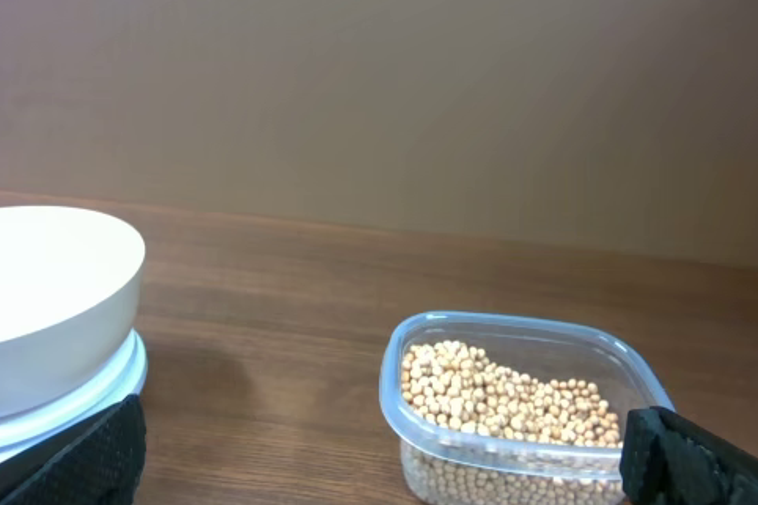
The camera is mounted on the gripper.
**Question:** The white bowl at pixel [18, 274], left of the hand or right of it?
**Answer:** Going by the photo, left.

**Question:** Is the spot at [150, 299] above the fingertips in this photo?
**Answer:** Yes.

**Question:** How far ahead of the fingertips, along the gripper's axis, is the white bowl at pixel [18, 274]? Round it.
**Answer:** 9 inches ahead.

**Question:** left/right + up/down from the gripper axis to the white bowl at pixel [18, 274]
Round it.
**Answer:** Move 10 inches left and 4 inches down.

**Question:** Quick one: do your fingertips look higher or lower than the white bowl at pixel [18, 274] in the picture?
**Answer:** In the picture, the fingertips appear lower than the white bowl at pixel [18, 274].

